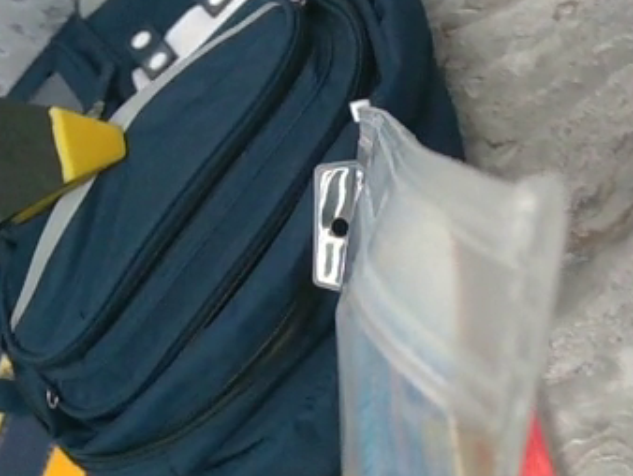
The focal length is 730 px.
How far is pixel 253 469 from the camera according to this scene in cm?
32.1

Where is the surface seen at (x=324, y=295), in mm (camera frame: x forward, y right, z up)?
(325, 4, -25)

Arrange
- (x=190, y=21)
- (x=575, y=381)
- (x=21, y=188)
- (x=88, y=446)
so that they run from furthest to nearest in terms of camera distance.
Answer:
(x=190, y=21)
(x=88, y=446)
(x=21, y=188)
(x=575, y=381)

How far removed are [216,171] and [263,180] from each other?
0.073 ft

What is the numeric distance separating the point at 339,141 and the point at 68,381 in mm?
183

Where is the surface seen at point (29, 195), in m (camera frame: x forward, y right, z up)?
(0.343, -0.128, 0.019)

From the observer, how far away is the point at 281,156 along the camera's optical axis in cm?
35.1

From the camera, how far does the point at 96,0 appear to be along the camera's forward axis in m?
0.581

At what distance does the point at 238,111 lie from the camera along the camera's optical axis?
35.0 centimetres

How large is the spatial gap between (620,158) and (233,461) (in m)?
0.224

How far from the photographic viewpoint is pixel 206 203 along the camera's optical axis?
0.356m

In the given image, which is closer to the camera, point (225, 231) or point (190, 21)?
point (225, 231)

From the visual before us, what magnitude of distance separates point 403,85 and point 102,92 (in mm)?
267

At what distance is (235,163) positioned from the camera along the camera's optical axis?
35.6cm

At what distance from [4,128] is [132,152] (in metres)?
0.059

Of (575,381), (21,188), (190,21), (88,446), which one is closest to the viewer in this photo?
(575,381)

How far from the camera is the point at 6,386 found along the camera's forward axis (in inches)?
21.39

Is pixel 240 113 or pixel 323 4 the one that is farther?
pixel 323 4

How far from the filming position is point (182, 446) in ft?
1.133

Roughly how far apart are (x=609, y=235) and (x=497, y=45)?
0.451 feet

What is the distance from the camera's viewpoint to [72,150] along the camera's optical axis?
1.142ft

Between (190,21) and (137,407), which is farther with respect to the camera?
(190,21)

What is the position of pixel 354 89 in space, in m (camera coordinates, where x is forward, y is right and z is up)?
(0.348, 0.019, 0.071)
